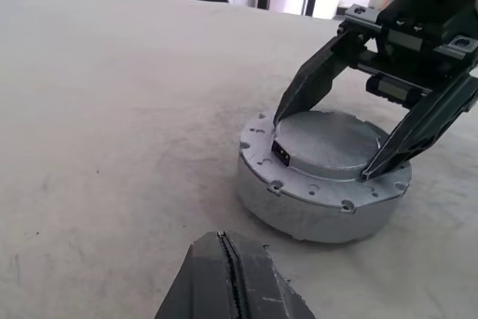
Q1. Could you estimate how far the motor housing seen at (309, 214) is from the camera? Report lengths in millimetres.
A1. Looks like 180 millimetres.

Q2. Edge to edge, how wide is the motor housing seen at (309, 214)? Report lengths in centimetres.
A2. I'd say 8.7 centimetres.

